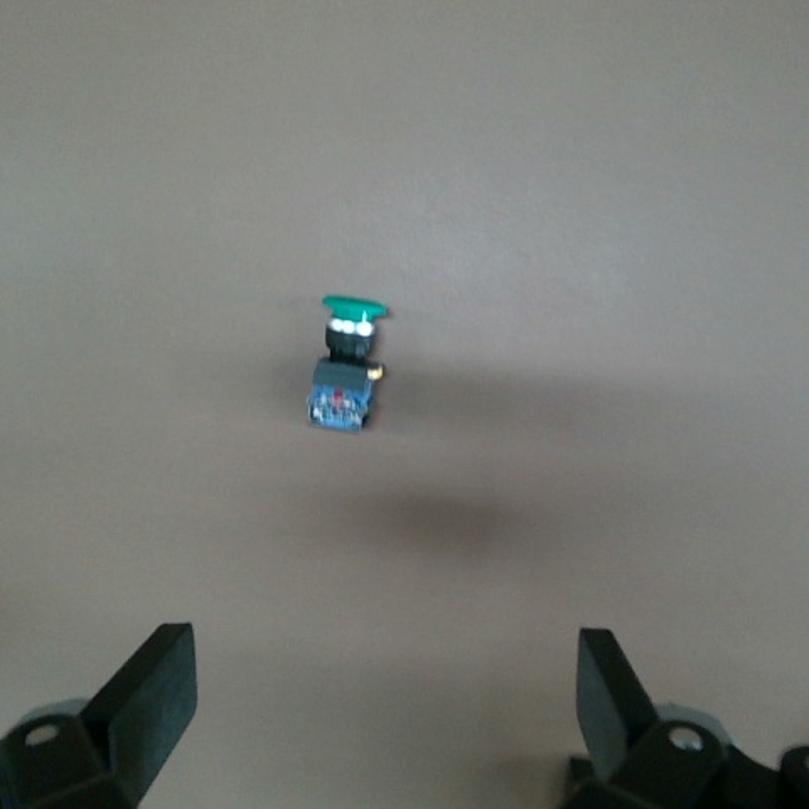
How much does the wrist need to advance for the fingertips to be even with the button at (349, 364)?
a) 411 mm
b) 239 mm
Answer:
b)
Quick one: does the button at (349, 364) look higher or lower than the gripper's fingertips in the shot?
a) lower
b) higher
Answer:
b)
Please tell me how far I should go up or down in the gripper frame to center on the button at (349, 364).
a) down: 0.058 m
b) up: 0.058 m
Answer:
b)
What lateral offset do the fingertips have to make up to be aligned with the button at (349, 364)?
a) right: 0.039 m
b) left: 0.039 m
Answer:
b)
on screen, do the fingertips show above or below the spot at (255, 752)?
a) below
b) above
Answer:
b)
